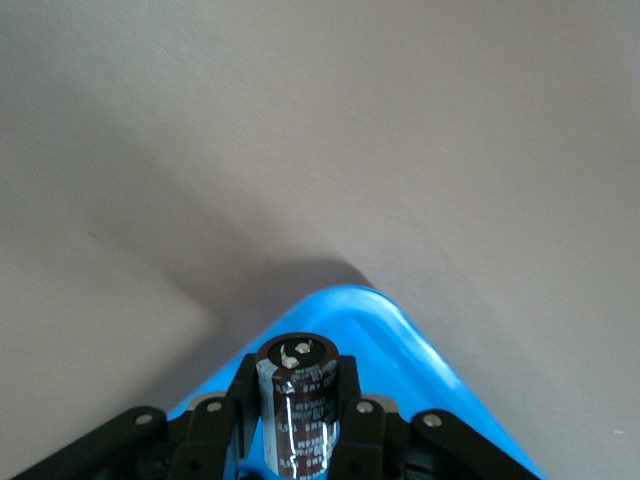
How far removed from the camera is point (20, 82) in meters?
0.18

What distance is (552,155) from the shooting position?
222mm

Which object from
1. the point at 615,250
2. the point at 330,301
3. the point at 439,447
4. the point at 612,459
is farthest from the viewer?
the point at 612,459

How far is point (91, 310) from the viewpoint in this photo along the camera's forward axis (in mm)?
207

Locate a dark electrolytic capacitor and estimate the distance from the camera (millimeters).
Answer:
(298, 415), 133 millimeters

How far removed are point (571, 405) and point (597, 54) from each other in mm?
218

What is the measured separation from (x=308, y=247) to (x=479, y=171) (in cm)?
10.6

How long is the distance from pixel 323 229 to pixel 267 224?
0.03 m

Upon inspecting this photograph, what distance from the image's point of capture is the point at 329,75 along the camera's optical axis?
0.20 metres

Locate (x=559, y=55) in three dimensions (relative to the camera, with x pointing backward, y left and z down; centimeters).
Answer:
(-21.2, -13.1, -10.4)

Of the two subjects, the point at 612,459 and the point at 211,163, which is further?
the point at 612,459

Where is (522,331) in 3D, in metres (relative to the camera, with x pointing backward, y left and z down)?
(-0.241, -0.125, 0.055)

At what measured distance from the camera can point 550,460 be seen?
0.26m

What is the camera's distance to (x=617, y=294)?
0.802ft

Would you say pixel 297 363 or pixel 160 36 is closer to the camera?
pixel 297 363

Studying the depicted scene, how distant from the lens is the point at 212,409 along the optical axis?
11.7cm

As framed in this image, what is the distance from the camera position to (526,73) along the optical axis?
21.2 centimetres

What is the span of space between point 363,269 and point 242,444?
0.12 m
